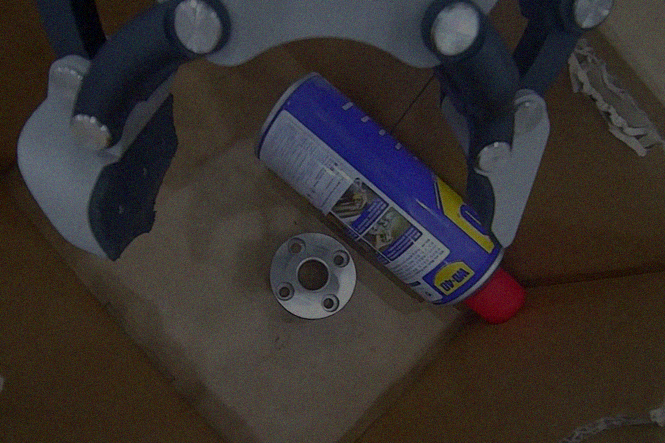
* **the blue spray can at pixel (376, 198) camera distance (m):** 0.192
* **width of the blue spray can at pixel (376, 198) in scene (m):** 0.061
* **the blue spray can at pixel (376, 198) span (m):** 0.157
